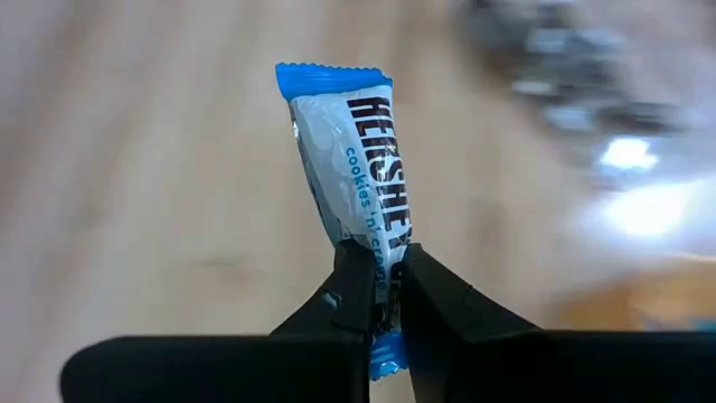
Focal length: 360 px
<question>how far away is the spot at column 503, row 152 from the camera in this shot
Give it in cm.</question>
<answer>27.9 centimeters</answer>
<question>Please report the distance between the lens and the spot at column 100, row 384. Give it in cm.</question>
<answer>3.6 centimeters</answer>
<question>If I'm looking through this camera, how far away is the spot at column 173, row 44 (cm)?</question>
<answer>25.1 centimeters</answer>
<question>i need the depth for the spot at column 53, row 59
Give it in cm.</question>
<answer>22.9 centimeters</answer>
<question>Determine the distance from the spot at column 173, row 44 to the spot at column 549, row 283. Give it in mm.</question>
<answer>307 millimeters</answer>
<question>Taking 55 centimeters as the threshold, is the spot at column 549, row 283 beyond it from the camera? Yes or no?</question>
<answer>No</answer>
